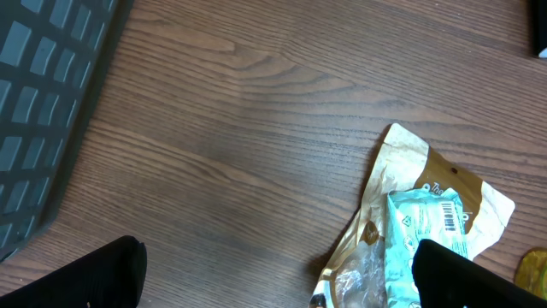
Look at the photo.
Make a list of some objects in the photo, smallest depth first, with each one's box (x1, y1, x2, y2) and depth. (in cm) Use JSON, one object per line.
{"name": "black object", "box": [0, 0, 132, 262], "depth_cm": 20.3}
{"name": "light blue plastic packet", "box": [385, 188, 468, 308], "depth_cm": 23.7}
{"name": "brown and white wrapper", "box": [309, 124, 515, 308], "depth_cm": 24.9}

